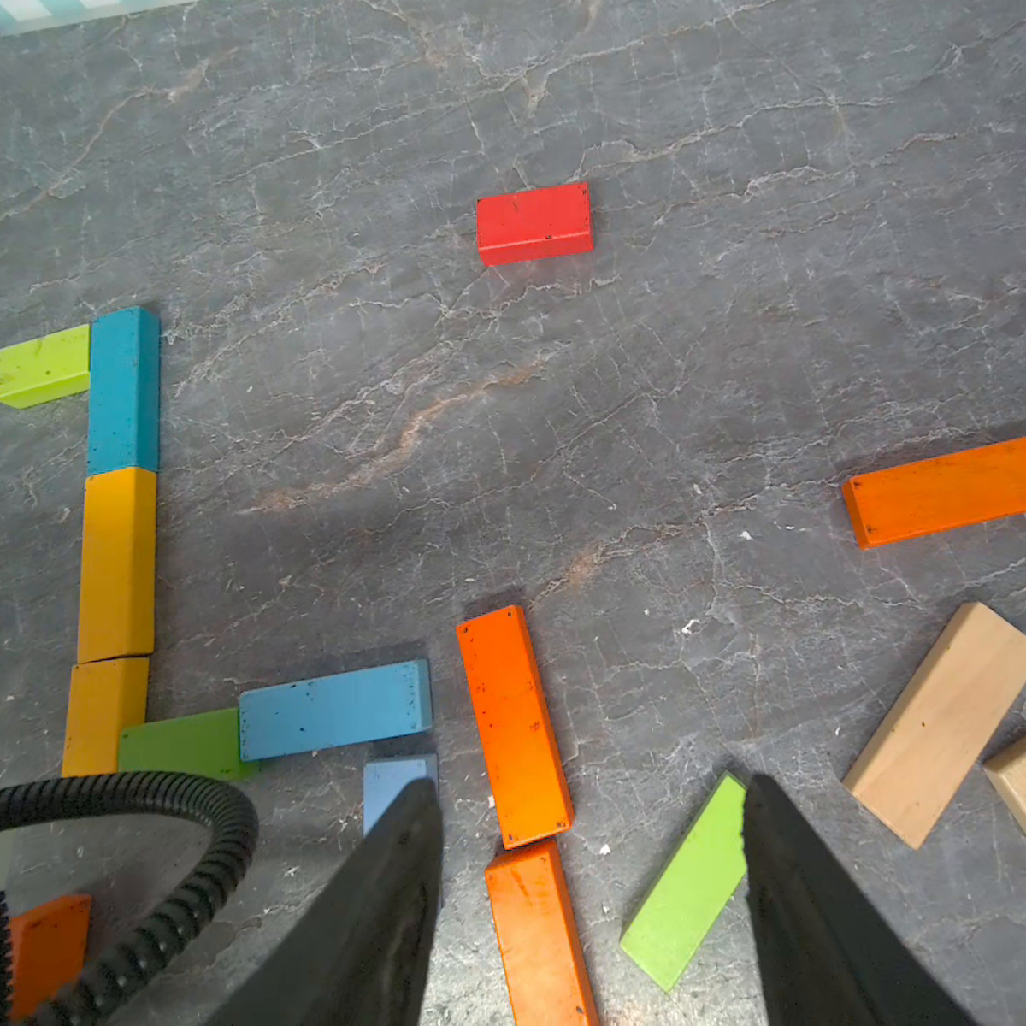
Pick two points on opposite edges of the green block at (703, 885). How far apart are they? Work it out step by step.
Real size ≈ 2.7 cm
Opposite edges: (668, 863), (727, 901)
Size in the image = √((727 − 668)² + (901 − 863)²) = 70 px
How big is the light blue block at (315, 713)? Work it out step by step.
Real size ≈ 9.1 cm
Opposite edges: (239, 727), (429, 694)
Size in the image = √((429 − 239)² + (727 − 694)²) = 193 px
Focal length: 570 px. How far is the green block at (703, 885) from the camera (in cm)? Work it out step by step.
Distance from the camera = focal length × real size / size in the image = 570 × 2.7 / 70 = 22.0 cm
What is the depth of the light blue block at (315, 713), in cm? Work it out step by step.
Distance from the camera = focal length × real size / size in the image = 570 × 9.1 / 193 = 26.9 cm
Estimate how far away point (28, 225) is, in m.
0.368
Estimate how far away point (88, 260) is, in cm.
35.4
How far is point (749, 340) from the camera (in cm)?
28.6
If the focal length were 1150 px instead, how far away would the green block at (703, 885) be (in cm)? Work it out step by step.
Distance from the camera = focal length × real size / size in the image = 1150 × 2.7 / 70 = 44.4 cm
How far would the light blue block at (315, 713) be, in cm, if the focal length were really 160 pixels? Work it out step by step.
Distance from the camera = focal length × real size / size in the image = 160 × 9.1 / 193 = 7.5 cm
